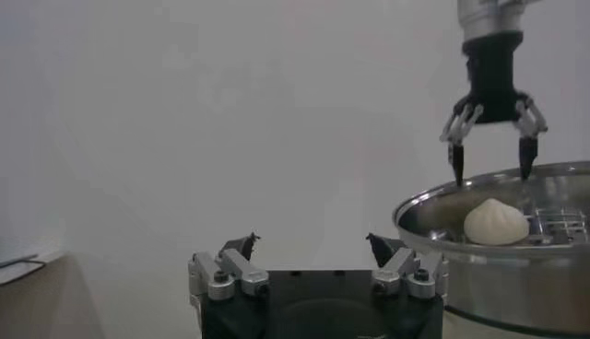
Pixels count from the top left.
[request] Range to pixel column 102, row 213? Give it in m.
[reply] 0.622 meters
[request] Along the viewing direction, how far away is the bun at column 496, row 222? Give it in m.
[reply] 0.392 meters
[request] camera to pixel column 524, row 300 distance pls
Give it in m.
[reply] 0.240 meters
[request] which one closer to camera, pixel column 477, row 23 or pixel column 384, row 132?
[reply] Pixel column 477, row 23
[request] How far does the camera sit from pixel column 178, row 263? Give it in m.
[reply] 0.642 meters
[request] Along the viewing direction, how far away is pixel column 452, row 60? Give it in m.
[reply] 0.596 meters
